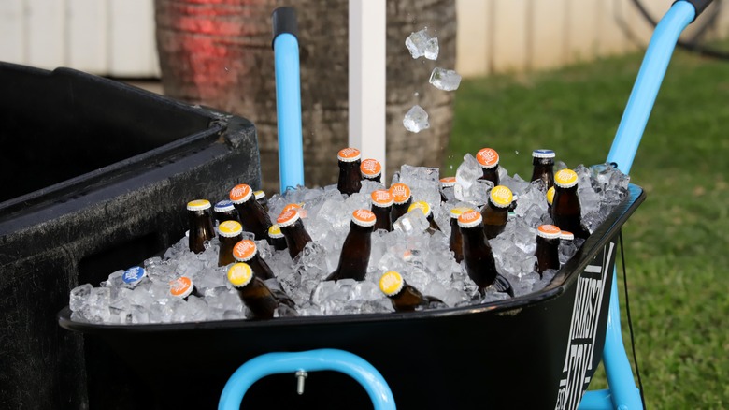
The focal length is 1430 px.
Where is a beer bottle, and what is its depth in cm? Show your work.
Position in the image: (480, 255)
Opposite edges: (464, 212), (499, 291)
Size in pixels = sqrt((499 - 464)^2 + (291 - 212)^2) = 86 px
Physical size: about 9.9 cm
Depth = focal length * physical size / size in pixels = 1430 * 9.9 / 86 = 164.6 cm
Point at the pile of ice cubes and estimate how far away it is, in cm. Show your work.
Position in the image: (327, 244)
Opposite edges: (73, 308), (626, 192)
Size in pixels = sqrt((626 - 73)^2 + (308 - 192)^2) = 565 px
Physical size: about 65.4 cm
Depth = focal length * physical size / size in pixels = 1430 * 65.4 / 565 = 165.5 cm
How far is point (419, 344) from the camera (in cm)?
149.7
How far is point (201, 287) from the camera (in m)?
1.63
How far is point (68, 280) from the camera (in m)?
1.69
